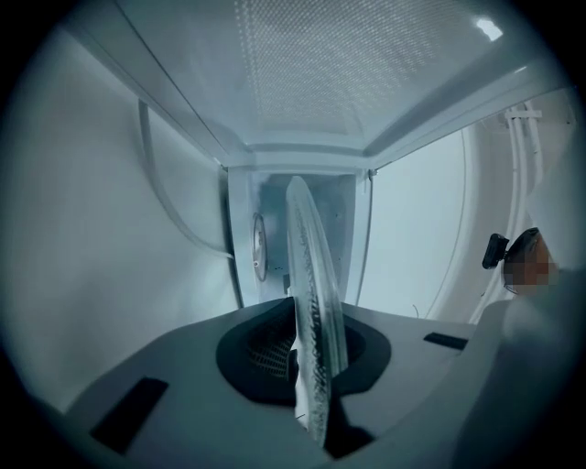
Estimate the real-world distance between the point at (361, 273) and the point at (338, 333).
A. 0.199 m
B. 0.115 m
A.

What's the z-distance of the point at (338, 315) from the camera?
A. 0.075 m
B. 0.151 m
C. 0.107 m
A.

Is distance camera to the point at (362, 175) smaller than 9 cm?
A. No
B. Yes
A.

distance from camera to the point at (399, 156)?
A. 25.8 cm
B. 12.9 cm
B.

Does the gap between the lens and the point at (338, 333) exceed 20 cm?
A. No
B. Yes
A.

